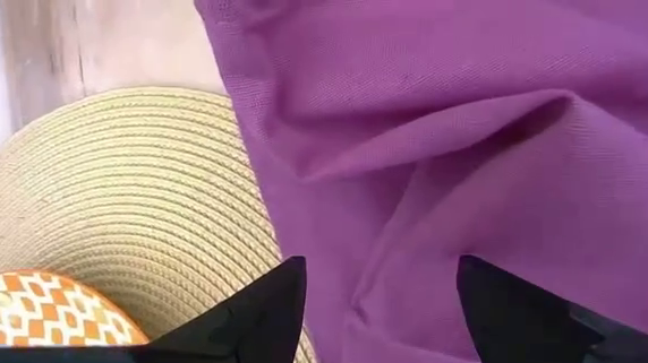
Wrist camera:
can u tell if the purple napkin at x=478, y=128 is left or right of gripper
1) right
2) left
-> 1)
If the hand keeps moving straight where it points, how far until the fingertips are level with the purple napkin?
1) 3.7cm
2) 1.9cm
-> 2)
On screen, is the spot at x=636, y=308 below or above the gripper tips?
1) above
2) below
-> 2)
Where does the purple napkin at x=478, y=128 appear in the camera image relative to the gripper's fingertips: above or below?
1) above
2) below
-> 1)
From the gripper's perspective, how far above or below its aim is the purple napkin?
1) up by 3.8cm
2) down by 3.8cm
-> 1)
